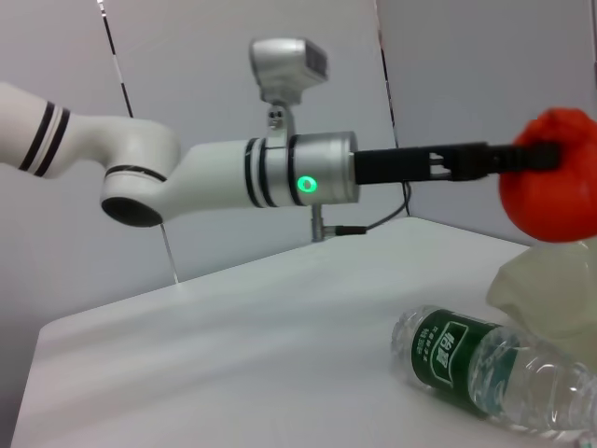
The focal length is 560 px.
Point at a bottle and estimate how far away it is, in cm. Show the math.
Pixel: (506, 372)
Opposite edges: (486, 413), (509, 328)
Size in the image = √((509 - 486)² + (413 - 328)²) = 88 px
Actual size ≈ 5.9 cm
Depth = focal length · actual size / size in the image = 560 · 5.9 / 88 = 37.5 cm
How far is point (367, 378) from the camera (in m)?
0.474
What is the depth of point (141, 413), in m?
0.490
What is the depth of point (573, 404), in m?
0.356
